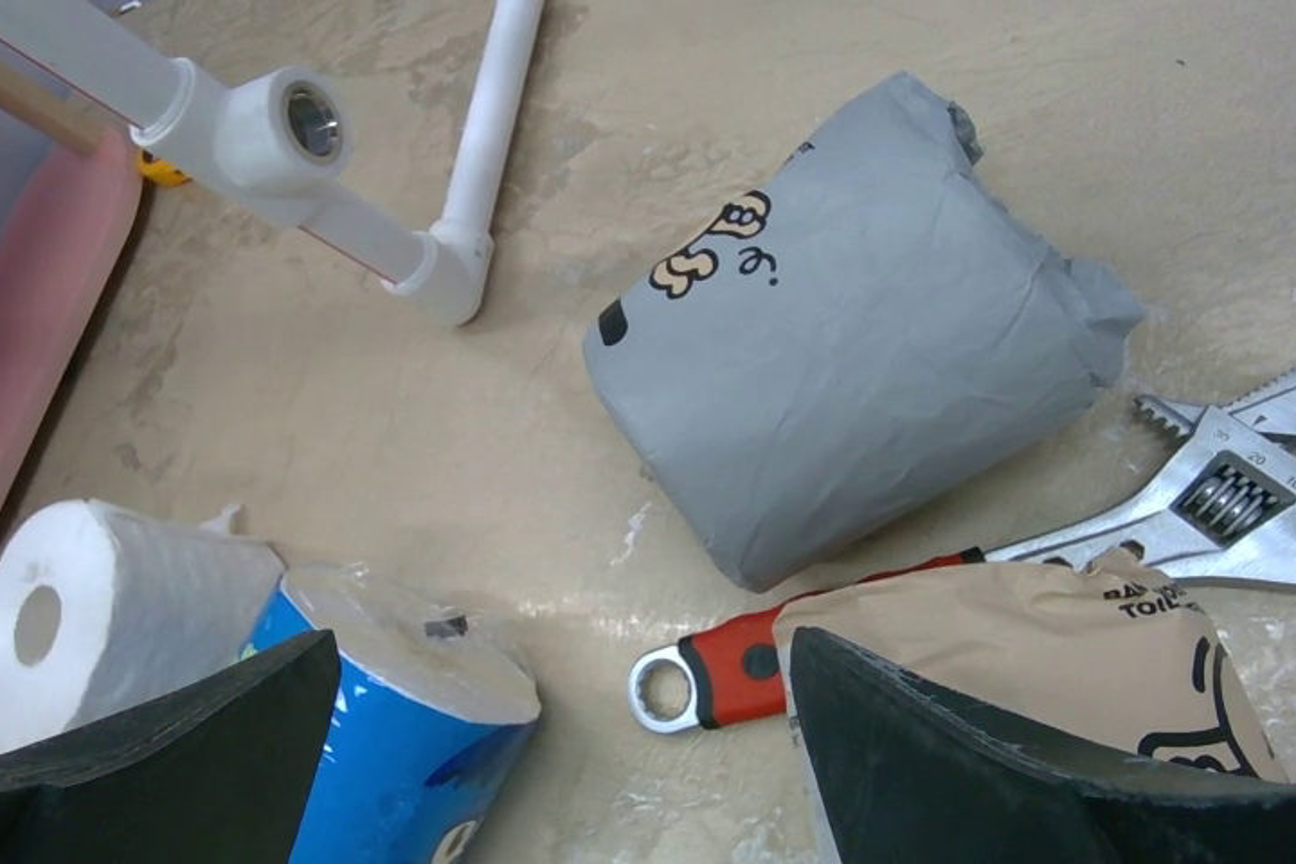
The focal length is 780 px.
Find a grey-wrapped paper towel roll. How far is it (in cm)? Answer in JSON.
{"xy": [866, 337], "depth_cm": 20.4}
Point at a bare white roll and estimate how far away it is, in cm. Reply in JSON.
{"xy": [161, 585], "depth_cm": 34.1}
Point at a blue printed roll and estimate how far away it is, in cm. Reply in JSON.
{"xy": [436, 706], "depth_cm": 24.7}
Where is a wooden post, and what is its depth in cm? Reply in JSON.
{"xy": [49, 112], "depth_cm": 58.4}
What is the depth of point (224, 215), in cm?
55.5
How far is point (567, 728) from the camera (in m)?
0.315
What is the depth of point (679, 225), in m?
0.358
